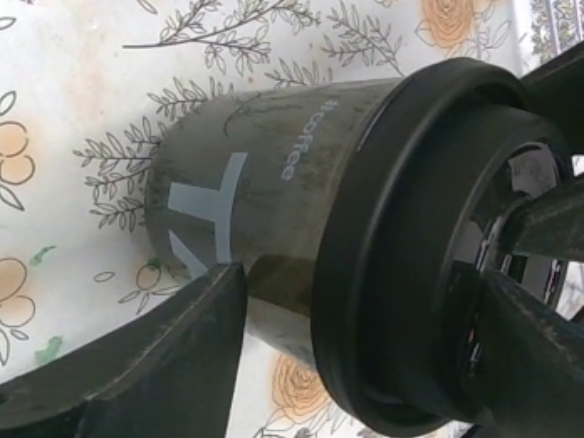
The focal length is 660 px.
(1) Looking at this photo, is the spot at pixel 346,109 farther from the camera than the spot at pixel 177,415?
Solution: Yes
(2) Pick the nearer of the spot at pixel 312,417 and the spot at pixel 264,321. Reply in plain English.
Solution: The spot at pixel 264,321 is closest.
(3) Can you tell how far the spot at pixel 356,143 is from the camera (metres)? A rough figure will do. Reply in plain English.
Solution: Roughly 0.13m from the viewpoint.
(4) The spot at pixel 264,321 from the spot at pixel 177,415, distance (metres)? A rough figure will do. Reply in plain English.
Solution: That's roughly 0.06m.
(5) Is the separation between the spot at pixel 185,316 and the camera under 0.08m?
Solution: No
